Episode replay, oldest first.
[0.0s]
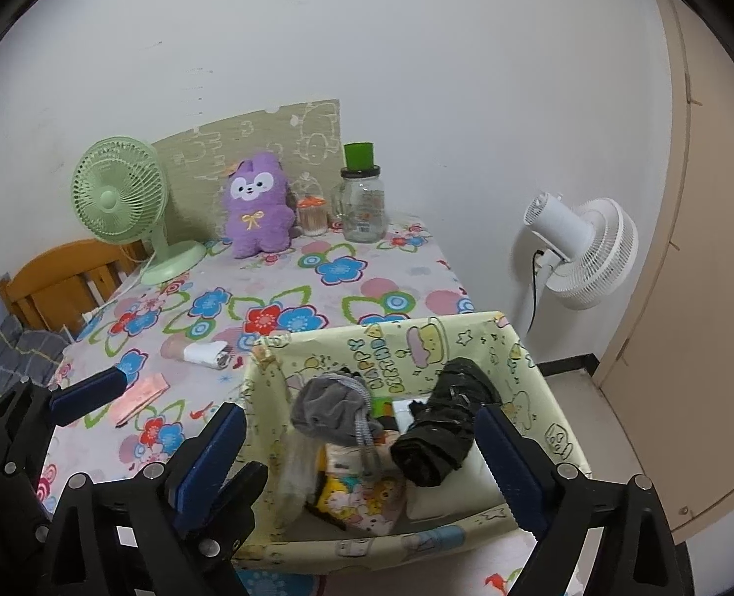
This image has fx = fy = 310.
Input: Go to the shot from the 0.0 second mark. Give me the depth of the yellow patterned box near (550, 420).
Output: The camera is 15.0 cm from the yellow patterned box near (550, 420).
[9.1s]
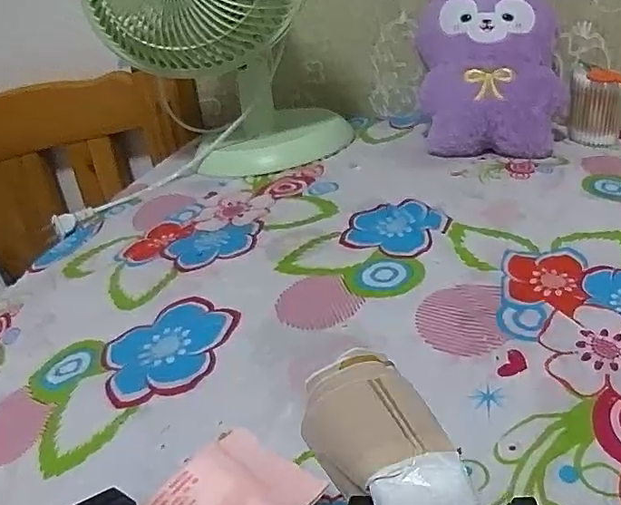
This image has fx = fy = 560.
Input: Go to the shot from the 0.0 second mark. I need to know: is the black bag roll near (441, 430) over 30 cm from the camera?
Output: No.
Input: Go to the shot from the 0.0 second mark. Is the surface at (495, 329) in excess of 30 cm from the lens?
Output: No.
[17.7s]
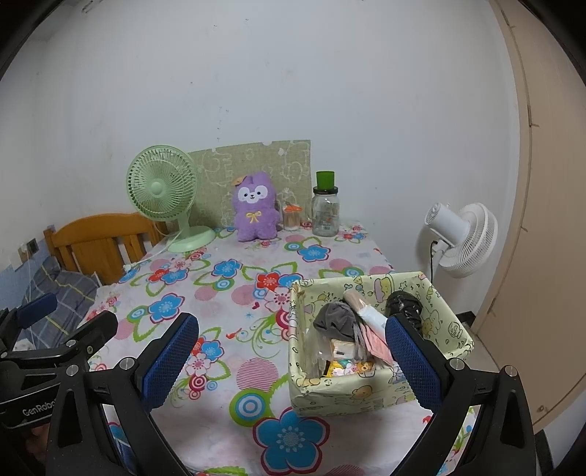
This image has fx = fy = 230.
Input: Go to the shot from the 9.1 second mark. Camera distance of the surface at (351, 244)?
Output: It's about 38.8 cm away.
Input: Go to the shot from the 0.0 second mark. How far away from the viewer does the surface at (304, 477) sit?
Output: I'd say 15.6 cm.
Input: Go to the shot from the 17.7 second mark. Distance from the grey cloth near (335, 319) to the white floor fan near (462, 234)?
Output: Straight line: 65.2 cm.
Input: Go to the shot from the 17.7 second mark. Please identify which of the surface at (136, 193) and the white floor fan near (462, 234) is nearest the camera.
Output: the surface at (136, 193)
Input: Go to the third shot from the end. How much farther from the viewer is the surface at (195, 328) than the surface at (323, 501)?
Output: That's about 22.2 cm.
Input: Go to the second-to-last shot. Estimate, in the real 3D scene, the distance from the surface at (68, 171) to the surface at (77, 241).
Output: My estimate is 43.4 cm.
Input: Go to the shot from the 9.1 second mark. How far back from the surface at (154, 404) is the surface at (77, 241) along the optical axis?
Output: It's 21.2 cm deeper.
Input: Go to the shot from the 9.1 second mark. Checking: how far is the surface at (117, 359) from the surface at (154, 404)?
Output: It comes to 5.7 cm.
